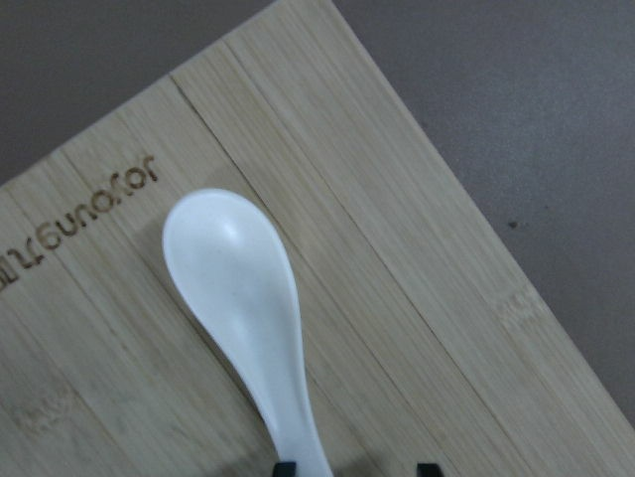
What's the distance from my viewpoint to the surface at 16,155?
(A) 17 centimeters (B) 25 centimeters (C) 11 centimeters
(A) 17 centimeters
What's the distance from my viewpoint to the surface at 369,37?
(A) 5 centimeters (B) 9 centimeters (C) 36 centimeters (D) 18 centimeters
(D) 18 centimeters
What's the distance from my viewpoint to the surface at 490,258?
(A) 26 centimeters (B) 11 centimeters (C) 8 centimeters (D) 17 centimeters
(D) 17 centimeters
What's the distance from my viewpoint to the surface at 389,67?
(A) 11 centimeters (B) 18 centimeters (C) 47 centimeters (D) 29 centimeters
(B) 18 centimeters
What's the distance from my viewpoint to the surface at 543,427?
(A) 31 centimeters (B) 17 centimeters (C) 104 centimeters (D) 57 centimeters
(B) 17 centimeters
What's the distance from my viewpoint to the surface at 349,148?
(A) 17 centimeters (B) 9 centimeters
(A) 17 centimeters
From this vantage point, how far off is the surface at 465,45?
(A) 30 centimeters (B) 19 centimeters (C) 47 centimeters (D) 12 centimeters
(B) 19 centimeters
